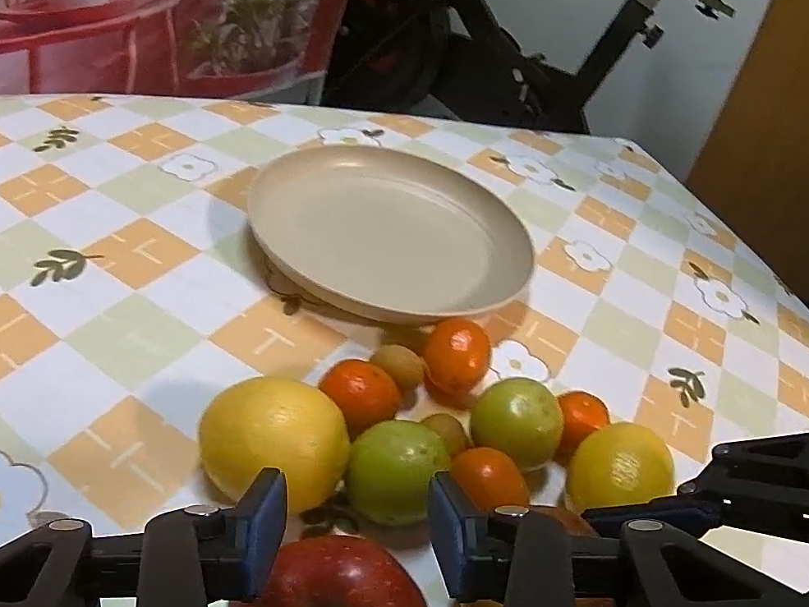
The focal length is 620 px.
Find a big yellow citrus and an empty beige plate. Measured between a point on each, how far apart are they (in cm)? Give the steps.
Big yellow citrus: at (274, 442), depth ≈ 22.7 cm
Empty beige plate: at (392, 232), depth ≈ 42.2 cm
Gap across the image ≈ 12.6 cm
Depth gap = 42.2 - 22.7 = 19.5 cm
Total distance = √(gap across the image² + depth gap²) = √(12.6² + 19.5²) = 23.2 cm
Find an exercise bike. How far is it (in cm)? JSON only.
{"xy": [471, 6], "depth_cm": 124.4}
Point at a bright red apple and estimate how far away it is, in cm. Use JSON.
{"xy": [338, 598], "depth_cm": 17.8}
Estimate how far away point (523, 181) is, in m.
0.542
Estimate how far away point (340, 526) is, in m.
0.259
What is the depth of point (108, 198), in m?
0.397
